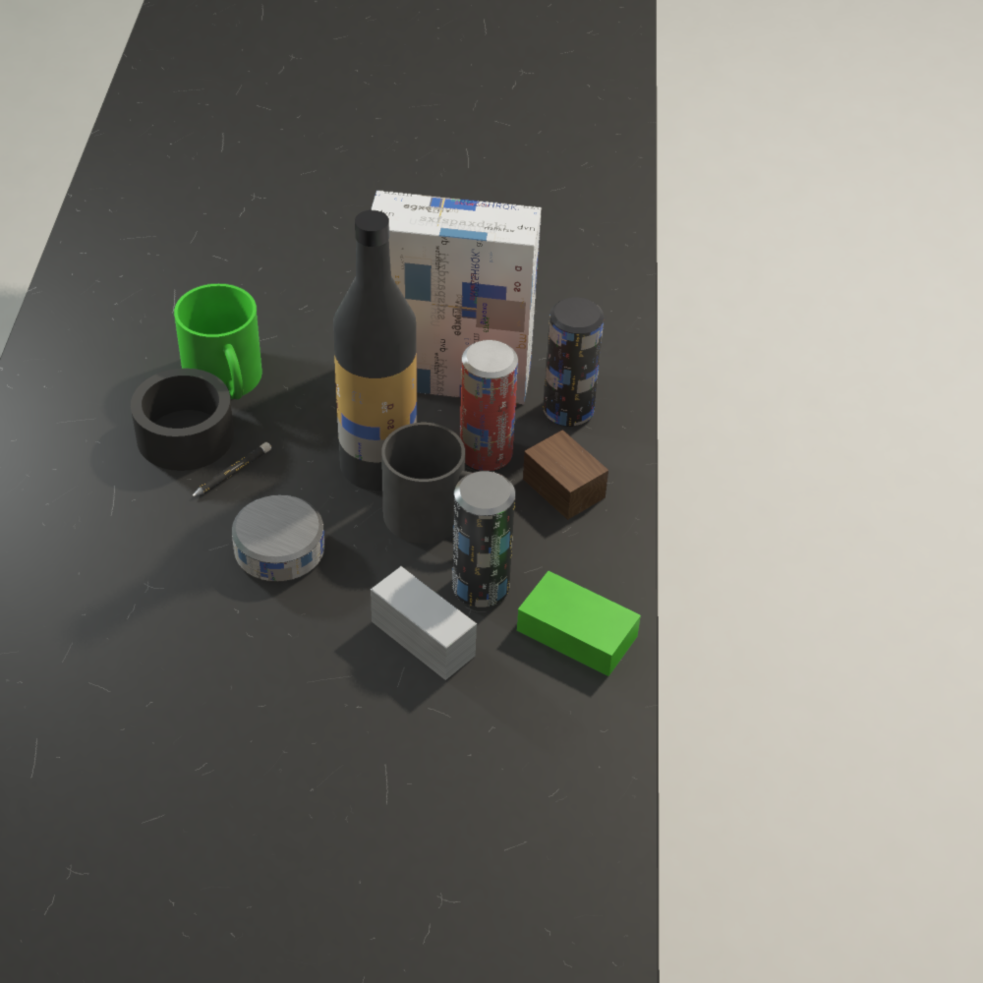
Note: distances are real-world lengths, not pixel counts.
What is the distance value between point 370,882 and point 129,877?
0.633 ft

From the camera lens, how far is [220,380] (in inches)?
65.44

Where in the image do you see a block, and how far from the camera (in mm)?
(423,622), 1460 mm

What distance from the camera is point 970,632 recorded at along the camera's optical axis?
253.3cm

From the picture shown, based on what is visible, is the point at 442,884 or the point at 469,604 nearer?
the point at 442,884

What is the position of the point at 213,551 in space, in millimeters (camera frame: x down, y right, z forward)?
(57, -262, 1571)

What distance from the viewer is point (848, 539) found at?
8.715 feet

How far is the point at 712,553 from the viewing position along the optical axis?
262.6 centimetres

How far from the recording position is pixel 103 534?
1.581 m

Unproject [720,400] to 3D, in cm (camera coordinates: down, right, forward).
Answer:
(-15.7, 39.4, 286.8)

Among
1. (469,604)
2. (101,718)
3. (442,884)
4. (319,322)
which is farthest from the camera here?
(319,322)

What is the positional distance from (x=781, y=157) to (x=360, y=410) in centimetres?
203.4

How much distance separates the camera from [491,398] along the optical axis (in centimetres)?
157.6

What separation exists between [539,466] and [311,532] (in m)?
0.232

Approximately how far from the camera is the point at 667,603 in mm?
2554

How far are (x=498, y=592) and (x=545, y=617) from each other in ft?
0.185

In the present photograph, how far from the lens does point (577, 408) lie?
167.9 centimetres
